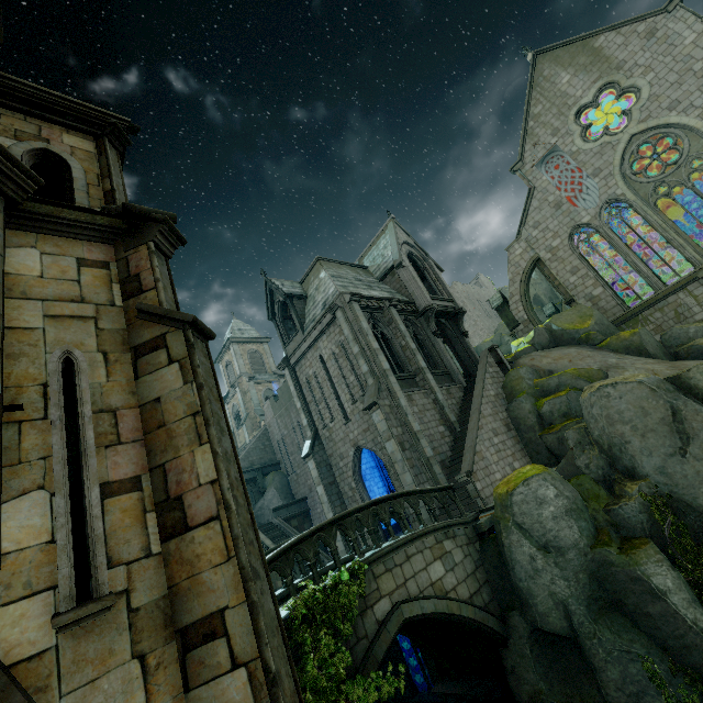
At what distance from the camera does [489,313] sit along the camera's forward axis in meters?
60.8

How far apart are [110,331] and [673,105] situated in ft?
103

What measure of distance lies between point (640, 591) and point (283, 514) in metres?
23.1

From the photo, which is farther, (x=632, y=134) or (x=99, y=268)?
(x=632, y=134)

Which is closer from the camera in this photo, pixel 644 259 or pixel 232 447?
pixel 232 447

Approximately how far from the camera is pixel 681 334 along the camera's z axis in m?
19.7

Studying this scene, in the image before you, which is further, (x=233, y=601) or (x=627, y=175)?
(x=627, y=175)

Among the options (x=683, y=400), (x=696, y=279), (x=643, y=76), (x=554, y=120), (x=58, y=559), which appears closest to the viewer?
(x=58, y=559)

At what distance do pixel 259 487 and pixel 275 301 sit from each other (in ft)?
53.6

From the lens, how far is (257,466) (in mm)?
30953

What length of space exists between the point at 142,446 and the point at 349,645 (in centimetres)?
634

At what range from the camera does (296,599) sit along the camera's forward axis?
7.54m

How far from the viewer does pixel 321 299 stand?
2262 cm

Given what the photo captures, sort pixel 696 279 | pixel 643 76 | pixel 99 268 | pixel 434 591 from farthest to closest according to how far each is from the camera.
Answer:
pixel 643 76
pixel 696 279
pixel 434 591
pixel 99 268

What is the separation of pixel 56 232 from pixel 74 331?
6.27 feet

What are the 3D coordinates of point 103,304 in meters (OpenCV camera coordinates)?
(-3.79, -0.71, 5.38)

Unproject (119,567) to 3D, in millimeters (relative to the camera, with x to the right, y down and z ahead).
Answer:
(-2517, 2339, 3809)

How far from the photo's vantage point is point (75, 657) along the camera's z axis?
3.29m

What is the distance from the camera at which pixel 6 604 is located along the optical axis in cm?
323

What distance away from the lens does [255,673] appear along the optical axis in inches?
139

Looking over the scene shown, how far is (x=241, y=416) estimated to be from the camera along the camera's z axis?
3975 centimetres

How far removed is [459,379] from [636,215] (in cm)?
4271

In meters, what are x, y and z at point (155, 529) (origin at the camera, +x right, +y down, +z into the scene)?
(-2.33, 2.12, 4.17)
